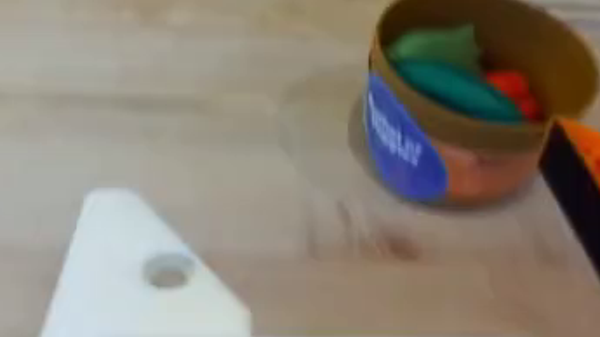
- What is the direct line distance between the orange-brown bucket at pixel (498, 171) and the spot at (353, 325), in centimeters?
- The Euclidean distance from the orange-brown bucket at pixel (498, 171) to the spot at (353, 325) measures 12.6 centimeters.
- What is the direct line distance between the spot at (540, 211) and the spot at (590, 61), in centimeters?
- The Euclidean distance from the spot at (540, 211) to the spot at (590, 61) measures 10.7 centimeters.
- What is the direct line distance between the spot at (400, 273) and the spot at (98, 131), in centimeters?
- The Euclidean distance from the spot at (400, 273) to the spot at (98, 131) measures 22.9 centimeters.
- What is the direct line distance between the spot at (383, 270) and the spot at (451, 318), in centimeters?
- The Euclidean distance from the spot at (383, 270) to the spot at (451, 318) measures 4.7 centimeters.
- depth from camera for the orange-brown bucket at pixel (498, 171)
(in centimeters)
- The orange-brown bucket at pixel (498, 171) is at a depth of 39.4 centimeters.
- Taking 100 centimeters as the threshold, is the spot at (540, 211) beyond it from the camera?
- No.
